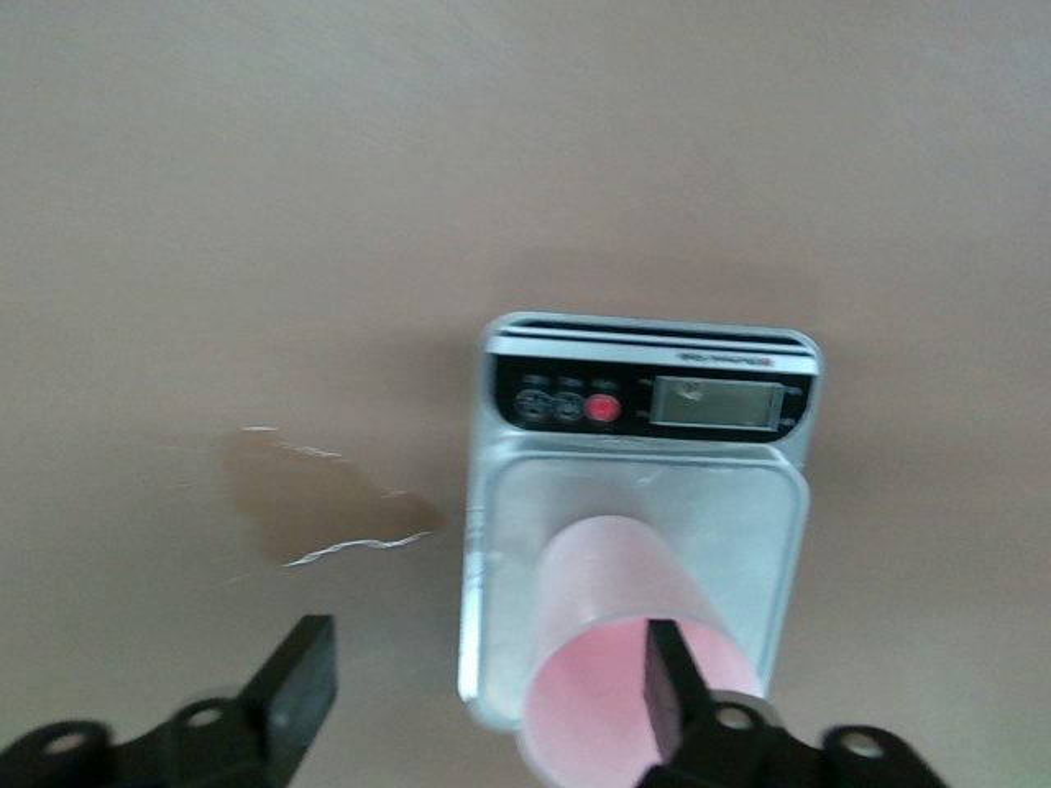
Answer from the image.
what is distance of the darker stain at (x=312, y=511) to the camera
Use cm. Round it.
roughly 30 centimeters
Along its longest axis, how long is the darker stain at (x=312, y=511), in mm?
roughly 90 millimeters
